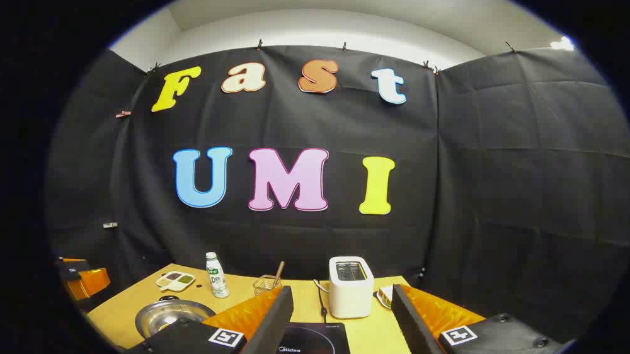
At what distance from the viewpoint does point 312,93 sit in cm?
99.7

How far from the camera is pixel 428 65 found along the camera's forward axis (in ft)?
3.676

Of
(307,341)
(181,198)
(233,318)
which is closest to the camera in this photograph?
(233,318)

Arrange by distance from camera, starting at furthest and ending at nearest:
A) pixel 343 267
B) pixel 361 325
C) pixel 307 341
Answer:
pixel 343 267 → pixel 361 325 → pixel 307 341

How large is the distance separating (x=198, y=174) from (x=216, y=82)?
2.036 feet

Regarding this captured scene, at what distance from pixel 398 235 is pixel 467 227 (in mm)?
376

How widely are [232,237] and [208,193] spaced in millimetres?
278

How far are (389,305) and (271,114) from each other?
3.490 ft

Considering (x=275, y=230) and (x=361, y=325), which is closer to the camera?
(x=361, y=325)

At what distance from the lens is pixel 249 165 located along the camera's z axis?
94.9 cm

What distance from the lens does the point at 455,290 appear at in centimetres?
68.4

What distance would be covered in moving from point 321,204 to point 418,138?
2.234 feet

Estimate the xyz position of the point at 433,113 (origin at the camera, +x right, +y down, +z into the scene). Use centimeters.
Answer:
(72.0, -48.0, 105.7)

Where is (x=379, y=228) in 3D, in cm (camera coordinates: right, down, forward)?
(32.7, 29.8, 95.4)

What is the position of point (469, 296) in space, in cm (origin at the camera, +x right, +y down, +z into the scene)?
(73.4, 64.3, 58.9)

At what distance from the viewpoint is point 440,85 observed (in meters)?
1.042

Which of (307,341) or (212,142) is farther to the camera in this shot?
(212,142)

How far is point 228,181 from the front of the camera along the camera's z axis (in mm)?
936

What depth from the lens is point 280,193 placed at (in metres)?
0.938

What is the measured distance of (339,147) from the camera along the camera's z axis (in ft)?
3.199

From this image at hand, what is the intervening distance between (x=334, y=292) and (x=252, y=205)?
616mm

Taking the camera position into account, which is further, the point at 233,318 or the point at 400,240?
the point at 400,240

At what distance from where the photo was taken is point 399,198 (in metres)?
0.973
